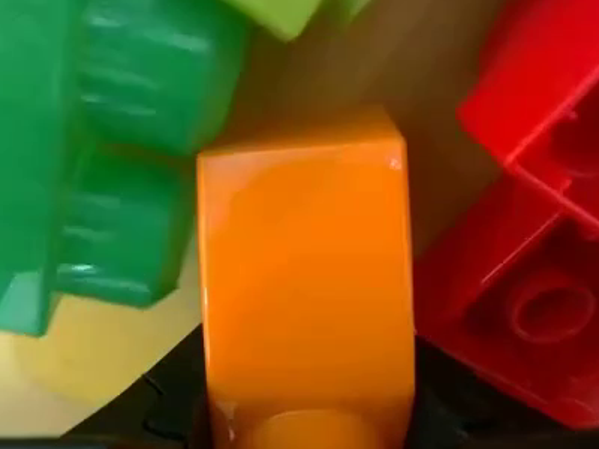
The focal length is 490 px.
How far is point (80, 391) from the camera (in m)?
0.139
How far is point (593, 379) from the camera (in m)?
0.090
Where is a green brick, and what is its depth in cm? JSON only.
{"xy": [53, 141], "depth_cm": 6.5}
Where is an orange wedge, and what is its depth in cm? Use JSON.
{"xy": [307, 300], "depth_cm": 7.0}
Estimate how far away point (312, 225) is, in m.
0.070
